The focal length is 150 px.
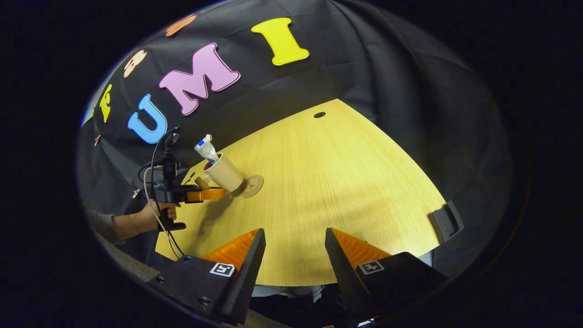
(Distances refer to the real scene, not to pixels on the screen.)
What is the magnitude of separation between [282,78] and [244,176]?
49.0cm

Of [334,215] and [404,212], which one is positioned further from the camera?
[334,215]

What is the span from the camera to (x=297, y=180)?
1.126ft

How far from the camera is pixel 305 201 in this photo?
286 mm

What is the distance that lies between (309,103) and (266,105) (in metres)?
0.205

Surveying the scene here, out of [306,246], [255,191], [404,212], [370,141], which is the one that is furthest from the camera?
[255,191]

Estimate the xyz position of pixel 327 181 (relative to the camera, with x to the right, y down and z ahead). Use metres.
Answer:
(0.074, 0.031, 0.298)

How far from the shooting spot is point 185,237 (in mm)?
364

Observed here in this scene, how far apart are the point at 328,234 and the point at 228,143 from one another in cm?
80.2

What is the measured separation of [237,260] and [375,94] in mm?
738

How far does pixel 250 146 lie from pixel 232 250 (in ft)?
1.927

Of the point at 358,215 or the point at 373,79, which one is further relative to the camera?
the point at 373,79

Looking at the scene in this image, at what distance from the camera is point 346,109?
1.622 feet

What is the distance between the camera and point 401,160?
0.774ft

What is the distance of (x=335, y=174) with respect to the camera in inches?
11.79

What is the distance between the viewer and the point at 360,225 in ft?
0.640

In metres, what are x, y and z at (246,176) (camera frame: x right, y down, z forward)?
(-0.152, 0.032, 0.464)

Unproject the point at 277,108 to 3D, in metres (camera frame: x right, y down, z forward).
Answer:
(-0.070, -0.326, 0.645)

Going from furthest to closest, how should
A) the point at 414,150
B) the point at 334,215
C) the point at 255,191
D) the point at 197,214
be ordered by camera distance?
the point at 414,150 > the point at 197,214 > the point at 255,191 > the point at 334,215

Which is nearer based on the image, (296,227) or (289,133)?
(296,227)

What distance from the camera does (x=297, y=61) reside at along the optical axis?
46.1 cm

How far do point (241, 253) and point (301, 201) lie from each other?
20.6 cm

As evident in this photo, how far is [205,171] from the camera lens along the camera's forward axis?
325mm
